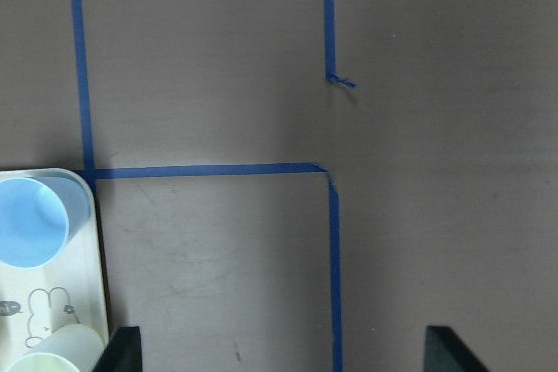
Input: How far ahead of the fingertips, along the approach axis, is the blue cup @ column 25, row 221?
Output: 0.277 meters
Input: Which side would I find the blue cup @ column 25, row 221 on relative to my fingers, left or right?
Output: Left
